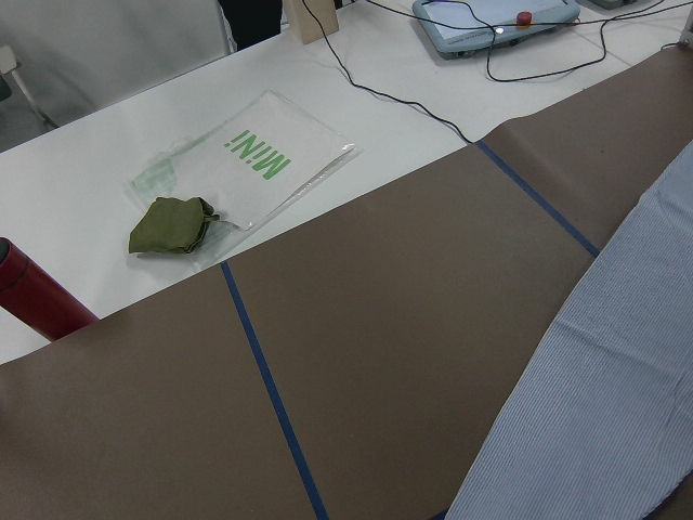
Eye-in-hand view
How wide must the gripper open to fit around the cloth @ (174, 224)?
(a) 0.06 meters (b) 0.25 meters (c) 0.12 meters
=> (c) 0.12 meters
